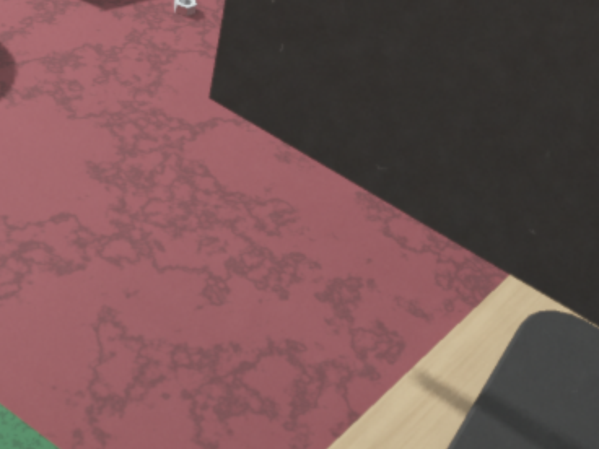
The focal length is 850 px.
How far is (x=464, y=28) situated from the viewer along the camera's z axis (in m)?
0.27

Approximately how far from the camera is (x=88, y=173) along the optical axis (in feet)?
1.43

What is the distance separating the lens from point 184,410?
1.152 feet

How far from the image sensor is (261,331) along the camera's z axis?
38.7cm
